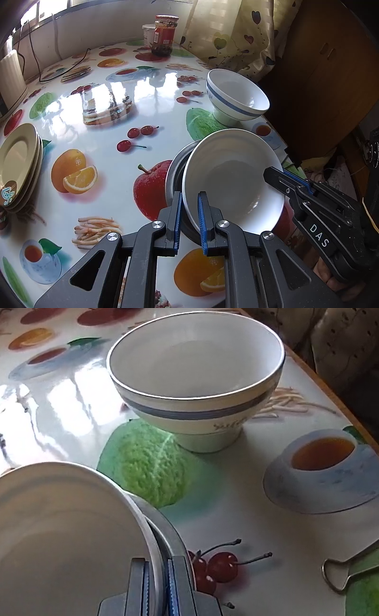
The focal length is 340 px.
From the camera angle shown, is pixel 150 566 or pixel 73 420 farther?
pixel 73 420

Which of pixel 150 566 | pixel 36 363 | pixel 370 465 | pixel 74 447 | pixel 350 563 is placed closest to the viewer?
pixel 150 566

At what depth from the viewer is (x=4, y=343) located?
1.477 ft

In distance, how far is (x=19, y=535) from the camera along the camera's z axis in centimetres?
14.4

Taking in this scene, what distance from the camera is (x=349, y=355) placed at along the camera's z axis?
0.492m

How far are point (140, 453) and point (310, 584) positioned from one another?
150 mm

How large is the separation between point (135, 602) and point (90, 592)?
0.061 metres

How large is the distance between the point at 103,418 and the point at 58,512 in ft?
0.485

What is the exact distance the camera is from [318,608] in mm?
157

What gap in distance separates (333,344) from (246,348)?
0.352 m

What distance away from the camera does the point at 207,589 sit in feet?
0.569

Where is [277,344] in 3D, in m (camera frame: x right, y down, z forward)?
(0.057, -0.075, 0.202)

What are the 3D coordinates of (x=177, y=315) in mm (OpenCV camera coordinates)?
(-7, -112, 240)

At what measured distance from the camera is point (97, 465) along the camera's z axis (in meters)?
0.245

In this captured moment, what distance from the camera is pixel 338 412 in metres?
0.250

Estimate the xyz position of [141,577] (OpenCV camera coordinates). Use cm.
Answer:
(-1.5, 3.6, 9.9)

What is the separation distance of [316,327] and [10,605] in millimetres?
548

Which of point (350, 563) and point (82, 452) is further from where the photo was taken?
point (82, 452)

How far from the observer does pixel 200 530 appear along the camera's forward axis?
0.198 meters

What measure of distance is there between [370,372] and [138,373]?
532mm

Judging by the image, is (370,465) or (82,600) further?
(370,465)

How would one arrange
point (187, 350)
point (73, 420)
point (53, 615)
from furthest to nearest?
point (73, 420) > point (187, 350) > point (53, 615)

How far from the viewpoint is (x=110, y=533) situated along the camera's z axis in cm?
14.1
